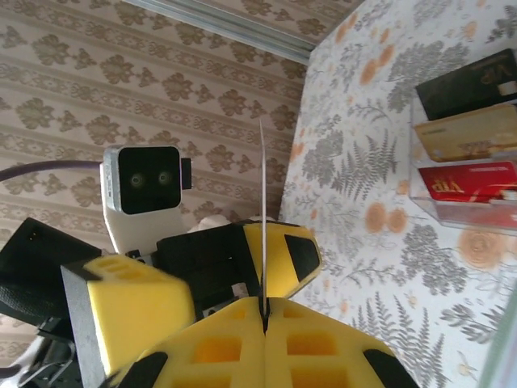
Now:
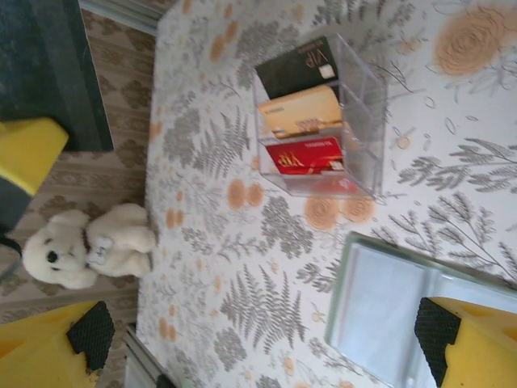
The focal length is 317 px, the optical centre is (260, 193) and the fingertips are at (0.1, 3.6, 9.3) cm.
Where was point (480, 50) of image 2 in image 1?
out of view
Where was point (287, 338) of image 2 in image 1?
[422, 385]
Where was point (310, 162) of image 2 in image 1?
[474, 190]
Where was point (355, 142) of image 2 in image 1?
out of view
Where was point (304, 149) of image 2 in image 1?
[468, 174]
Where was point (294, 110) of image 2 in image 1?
[459, 131]
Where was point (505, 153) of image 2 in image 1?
out of view
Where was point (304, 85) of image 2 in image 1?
[476, 105]
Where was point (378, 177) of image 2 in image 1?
out of view
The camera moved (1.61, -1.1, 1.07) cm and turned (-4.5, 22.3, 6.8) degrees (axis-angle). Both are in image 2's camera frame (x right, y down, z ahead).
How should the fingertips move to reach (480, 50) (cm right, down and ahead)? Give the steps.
Same point in image 1: out of view, so can't triangulate
Estimated depth ≈ 20.9 cm
Right of the camera ≈ 14.7 cm
Down from the camera ≈ -9.6 cm
From the fingertips = (right, down, depth) - fingertips = (14.7, -9.6, 20.9) - (0.1, 3.6, 9.3) = (14.6, -13.2, 11.6) cm
If I closed now, would that point be between the fingertips? no
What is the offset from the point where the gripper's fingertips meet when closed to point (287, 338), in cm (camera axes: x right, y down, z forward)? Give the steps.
Same point in image 1: (422, 385)
Lens distortion: small
With the camera's turn undone = (422, 385) rotated by (4.5, -22.3, -6.8) degrees = (300, 323)
Disparity in y = 323 - 338 = -15 px
Pixels from centre = 323 - 193 = 130 px
Depth = (focal length · move down - pixels from centre · move ahead) / disparity = (317 · (-1.1) - 130 · 1.07) / (-15) = (-348.7 - 139.1) / (-15) = -487.8 / (-15) = 32.5 cm
Right of the camera = (x - centre x) · depth / focal length = (287 - 260) · 32.5 / 317 = 2.8 cm
Down from the camera = (y - centre y) · depth / focal length = (338 - 193) · 32.5 / 317 = 14.9 cm
From the fingertips = (right, down, depth) - fingertips = (2.8, 14.9, 32.5) - (0.1, 3.6, 9.3) = (2.7, 11.3, 23.2) cm
If I closed now, would that point be between the fingertips? no
